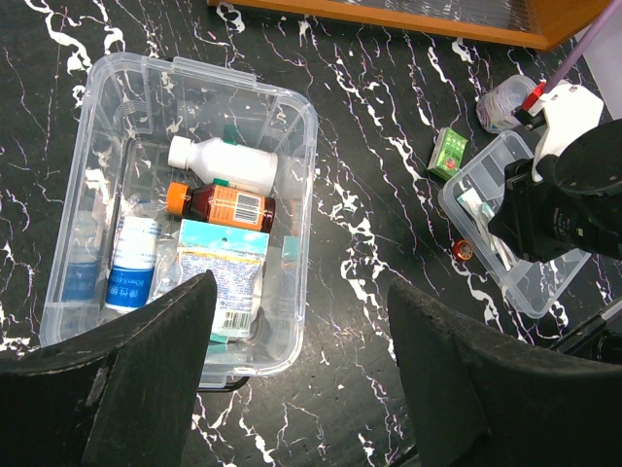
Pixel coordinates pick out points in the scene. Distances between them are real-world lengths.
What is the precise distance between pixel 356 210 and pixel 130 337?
369 mm

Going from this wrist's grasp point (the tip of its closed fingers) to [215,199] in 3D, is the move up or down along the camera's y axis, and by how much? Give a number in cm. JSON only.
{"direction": "up", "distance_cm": 5.2}

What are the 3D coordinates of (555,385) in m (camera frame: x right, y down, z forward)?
(0.032, 0.019, 0.049)

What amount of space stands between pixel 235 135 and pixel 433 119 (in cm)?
27.2

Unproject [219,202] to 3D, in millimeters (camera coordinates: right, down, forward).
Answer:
(-77, -30, 345)

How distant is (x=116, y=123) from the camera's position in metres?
0.318

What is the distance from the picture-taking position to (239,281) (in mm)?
343

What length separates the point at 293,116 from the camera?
0.312 m

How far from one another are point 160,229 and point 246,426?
205mm

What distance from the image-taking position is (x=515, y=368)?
6.1 cm

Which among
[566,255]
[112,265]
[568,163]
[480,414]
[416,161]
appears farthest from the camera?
[566,255]

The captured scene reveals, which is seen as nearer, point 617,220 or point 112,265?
point 617,220

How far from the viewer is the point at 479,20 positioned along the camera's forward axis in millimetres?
543

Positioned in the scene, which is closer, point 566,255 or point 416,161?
point 416,161

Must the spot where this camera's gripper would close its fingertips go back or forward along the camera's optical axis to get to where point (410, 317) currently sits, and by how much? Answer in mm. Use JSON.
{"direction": "back", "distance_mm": 34}

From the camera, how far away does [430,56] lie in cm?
50.6

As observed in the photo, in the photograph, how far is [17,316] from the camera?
12.68 inches

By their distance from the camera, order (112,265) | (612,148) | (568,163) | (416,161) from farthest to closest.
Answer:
1. (416,161)
2. (112,265)
3. (568,163)
4. (612,148)

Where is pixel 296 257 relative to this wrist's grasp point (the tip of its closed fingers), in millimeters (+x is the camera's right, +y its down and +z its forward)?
(-4, -3, 140)

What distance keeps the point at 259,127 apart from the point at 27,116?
0.709ft

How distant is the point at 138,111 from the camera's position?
0.328 m

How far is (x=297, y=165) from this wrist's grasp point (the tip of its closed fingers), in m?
0.182

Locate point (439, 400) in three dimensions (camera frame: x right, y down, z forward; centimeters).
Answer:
(3.3, 3.9, 9.1)

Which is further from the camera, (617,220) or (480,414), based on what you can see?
(617,220)

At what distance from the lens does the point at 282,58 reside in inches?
17.28

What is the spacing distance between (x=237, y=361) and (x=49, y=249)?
8.18 inches

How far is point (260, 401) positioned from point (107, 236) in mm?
214
